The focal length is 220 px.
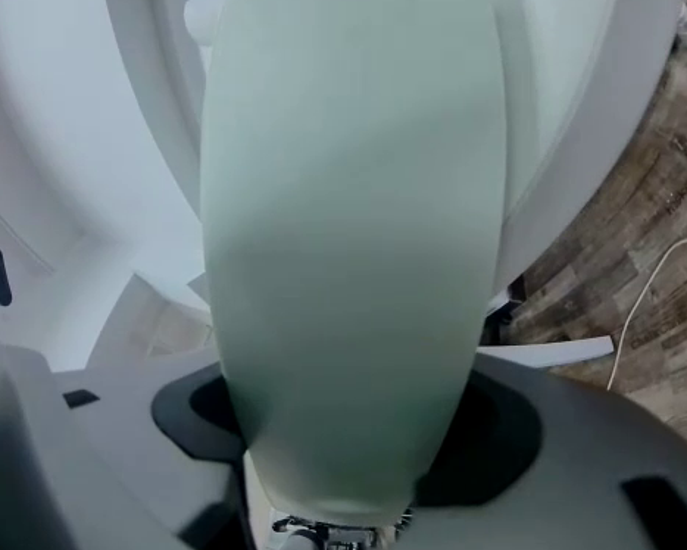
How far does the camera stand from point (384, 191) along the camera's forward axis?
42mm

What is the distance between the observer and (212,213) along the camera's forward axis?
0.05 meters

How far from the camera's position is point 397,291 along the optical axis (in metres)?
0.05

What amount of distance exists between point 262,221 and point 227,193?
11 millimetres

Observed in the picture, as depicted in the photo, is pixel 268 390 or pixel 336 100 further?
pixel 268 390

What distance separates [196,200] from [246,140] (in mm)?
952

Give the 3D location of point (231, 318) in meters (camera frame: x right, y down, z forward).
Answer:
(-0.029, 0.012, 0.056)

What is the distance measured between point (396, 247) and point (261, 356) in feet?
0.15

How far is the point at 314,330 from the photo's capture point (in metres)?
0.05

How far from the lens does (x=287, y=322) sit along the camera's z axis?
0.05 metres

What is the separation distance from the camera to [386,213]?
0.04 metres

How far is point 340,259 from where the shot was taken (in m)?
0.05

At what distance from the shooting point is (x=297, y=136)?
0.04 meters

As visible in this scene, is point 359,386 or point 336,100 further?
point 359,386

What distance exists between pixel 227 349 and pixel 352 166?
0.06 meters

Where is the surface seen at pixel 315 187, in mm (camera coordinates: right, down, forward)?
(-6, -18, 43)

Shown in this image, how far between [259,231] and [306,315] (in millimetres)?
22

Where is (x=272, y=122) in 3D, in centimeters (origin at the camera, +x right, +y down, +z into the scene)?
(-1.5, -3.1, 3.9)

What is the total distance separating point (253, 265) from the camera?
50 mm
